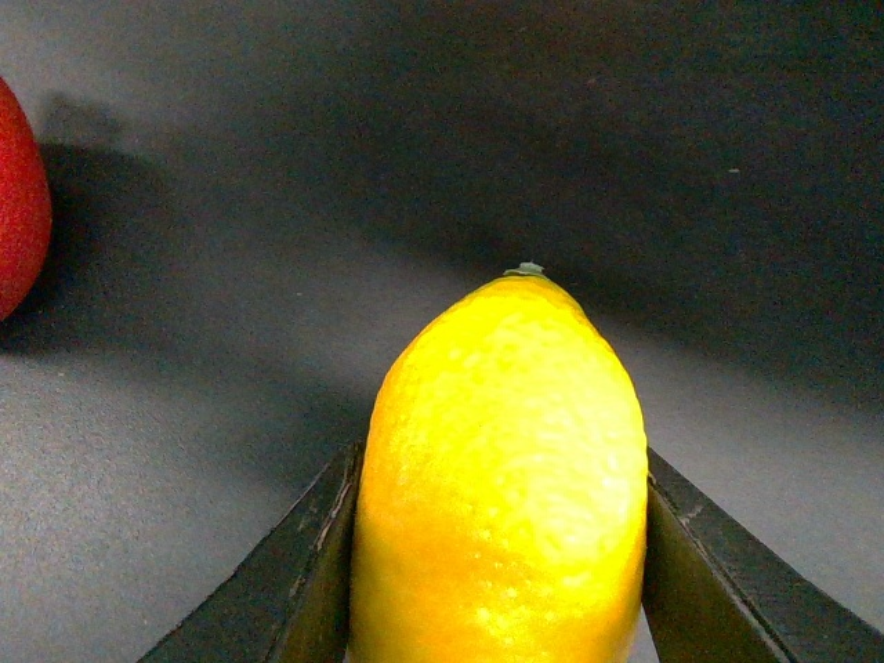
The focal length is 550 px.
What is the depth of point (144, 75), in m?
0.17
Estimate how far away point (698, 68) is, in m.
0.18
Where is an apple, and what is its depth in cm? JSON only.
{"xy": [15, 192], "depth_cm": 12.4}
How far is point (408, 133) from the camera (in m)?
0.17
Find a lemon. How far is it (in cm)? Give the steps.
Position in the image: (499, 470)
Endpoints: (364, 461), (647, 467)
Size in the image = √((647 - 364)² + (467 - 461)²) = 283 px
Physical size ≈ 4.1 cm
Depth = focal length × physical size / size in the image = 550 × 4.1 / 283 = 8.0 cm
